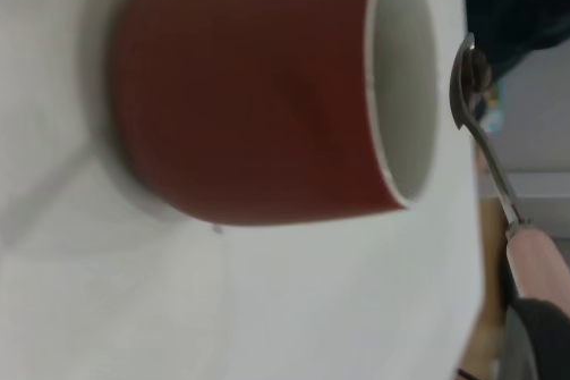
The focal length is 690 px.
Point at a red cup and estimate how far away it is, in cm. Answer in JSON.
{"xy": [251, 83], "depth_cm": 18.8}
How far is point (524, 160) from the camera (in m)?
1.650
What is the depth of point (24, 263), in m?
0.195
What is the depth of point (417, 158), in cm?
22.8
